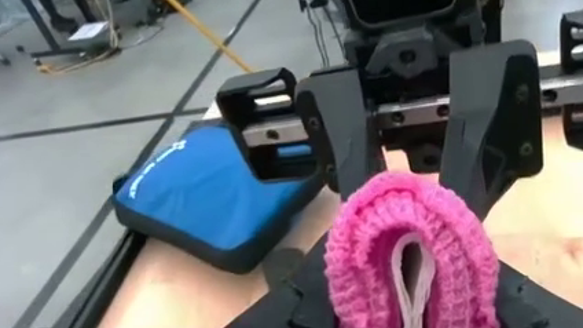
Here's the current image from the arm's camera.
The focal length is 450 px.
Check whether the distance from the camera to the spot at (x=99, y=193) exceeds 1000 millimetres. Yes
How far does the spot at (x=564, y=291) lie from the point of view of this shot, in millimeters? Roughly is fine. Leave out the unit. 338
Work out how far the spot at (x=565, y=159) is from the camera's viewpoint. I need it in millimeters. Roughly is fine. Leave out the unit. 447
